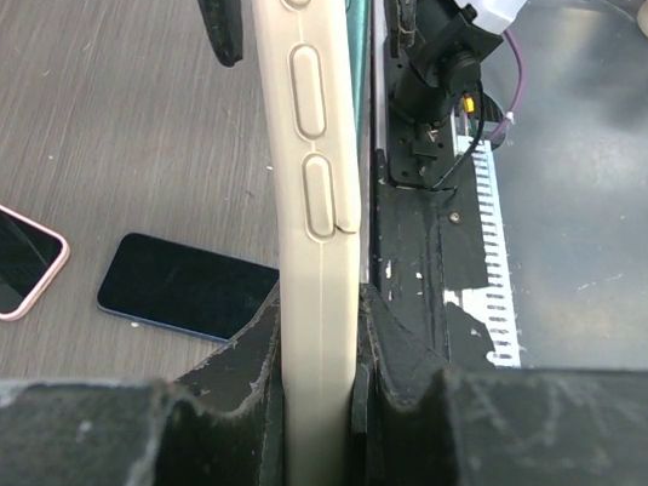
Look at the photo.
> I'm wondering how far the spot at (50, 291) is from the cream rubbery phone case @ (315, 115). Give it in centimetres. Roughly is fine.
41 centimetres
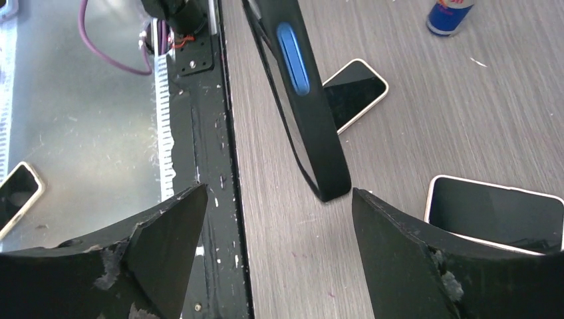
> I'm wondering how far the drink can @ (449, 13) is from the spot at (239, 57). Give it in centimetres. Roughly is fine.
32 centimetres
